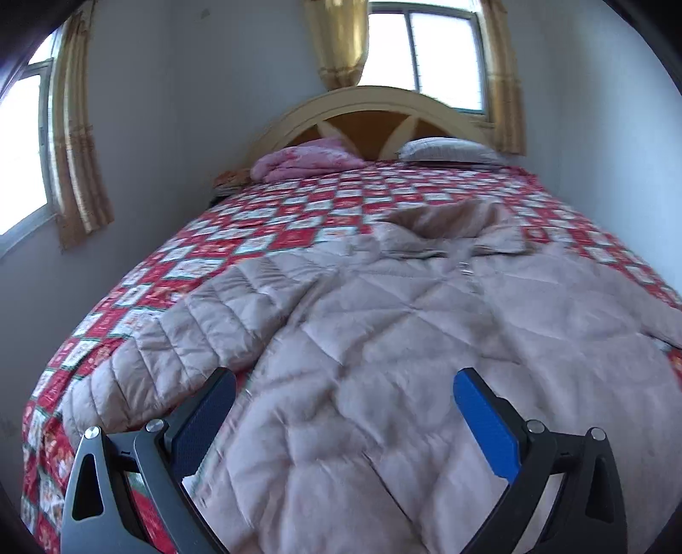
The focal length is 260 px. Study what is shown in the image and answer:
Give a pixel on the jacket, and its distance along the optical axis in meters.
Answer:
(404,341), 0.196 meters

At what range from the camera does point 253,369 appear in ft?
0.848

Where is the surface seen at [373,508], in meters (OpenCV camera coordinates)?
(0.016, 0.111, 0.100)

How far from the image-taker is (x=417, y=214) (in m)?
0.428

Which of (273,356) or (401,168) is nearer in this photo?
(273,356)

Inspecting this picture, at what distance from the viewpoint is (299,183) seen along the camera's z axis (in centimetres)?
108.6

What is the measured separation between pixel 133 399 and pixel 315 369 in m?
0.217

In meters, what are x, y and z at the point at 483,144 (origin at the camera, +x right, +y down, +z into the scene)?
(0.942, -0.998, 1.377)

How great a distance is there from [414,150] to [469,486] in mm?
1445

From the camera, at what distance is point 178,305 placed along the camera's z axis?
310 mm

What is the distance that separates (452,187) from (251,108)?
1523mm

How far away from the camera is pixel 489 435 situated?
69 millimetres

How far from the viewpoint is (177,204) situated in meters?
1.568

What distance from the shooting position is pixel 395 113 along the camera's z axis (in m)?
1.366

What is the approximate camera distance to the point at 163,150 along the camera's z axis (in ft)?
4.391

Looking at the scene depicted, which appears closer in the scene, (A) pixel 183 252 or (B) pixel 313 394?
(B) pixel 313 394

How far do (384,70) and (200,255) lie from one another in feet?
5.694

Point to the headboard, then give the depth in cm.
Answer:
(375, 114), 138.8 cm

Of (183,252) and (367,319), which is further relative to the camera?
(183,252)
